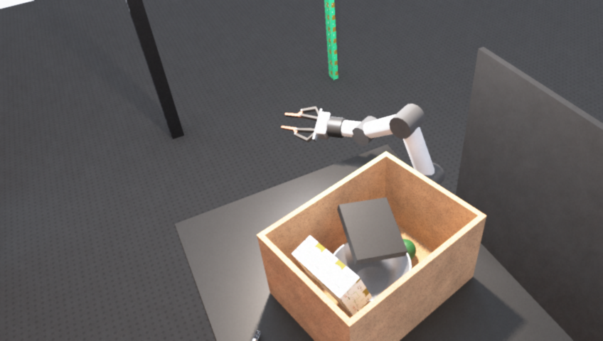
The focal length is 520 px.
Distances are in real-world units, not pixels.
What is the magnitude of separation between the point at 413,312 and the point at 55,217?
2.019 meters

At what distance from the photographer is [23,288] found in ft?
7.298

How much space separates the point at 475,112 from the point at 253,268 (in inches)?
35.91

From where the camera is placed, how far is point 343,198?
1.259 m

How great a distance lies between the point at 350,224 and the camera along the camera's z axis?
117.9 centimetres

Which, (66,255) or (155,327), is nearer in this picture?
(155,327)

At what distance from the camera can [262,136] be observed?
2858 mm

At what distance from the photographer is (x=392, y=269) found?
3.919 feet

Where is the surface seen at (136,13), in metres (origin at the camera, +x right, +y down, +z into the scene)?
(-0.770, -0.734, 2.407)

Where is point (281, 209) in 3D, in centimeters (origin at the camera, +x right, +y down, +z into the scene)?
(-5.8, 11.2, 148.9)

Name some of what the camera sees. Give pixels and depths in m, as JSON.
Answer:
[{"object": "box", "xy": [332, 275], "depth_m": 1.042}]

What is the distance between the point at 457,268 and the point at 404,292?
0.637ft

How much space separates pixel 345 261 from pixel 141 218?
5.004 ft

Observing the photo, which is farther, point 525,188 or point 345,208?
point 525,188

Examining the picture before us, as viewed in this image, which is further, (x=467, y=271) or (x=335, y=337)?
(x=467, y=271)

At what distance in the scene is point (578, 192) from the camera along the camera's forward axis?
4.616 ft

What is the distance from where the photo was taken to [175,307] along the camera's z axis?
82.09 inches

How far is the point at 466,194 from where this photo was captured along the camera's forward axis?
1944 millimetres
